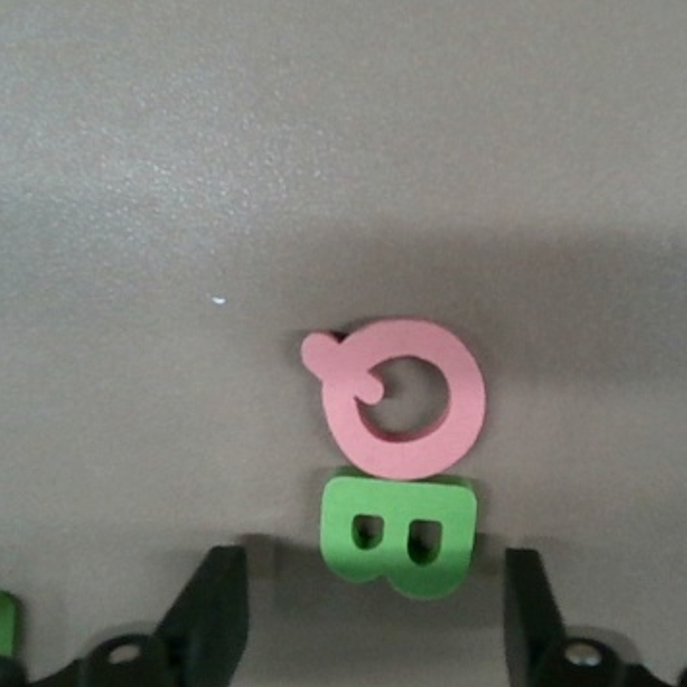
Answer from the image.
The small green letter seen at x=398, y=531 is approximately 1 in in width.
